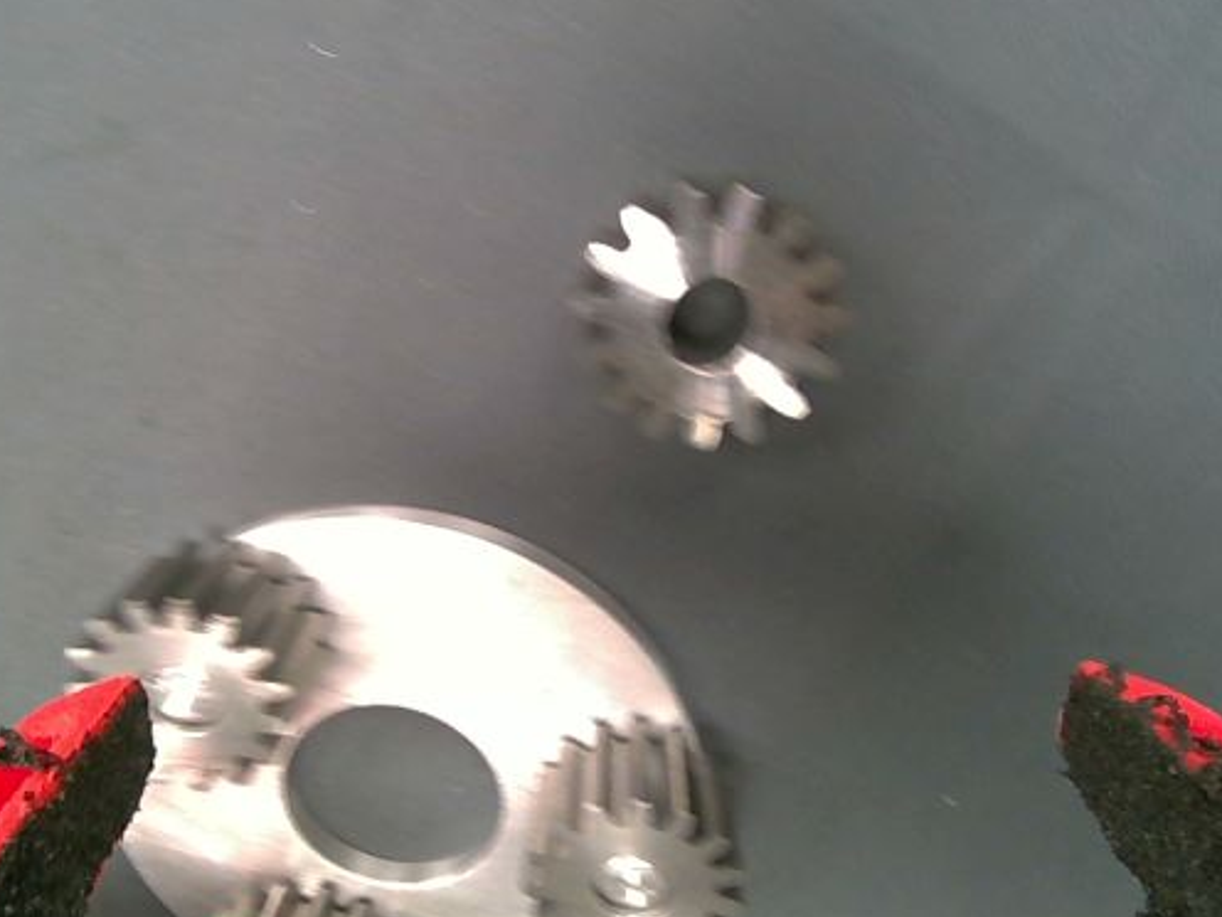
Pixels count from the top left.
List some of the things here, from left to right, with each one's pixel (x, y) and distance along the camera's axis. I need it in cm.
silver metal gear: [220, 634], 17.2 cm
silver metal gear: [708, 321], 15.8 cm

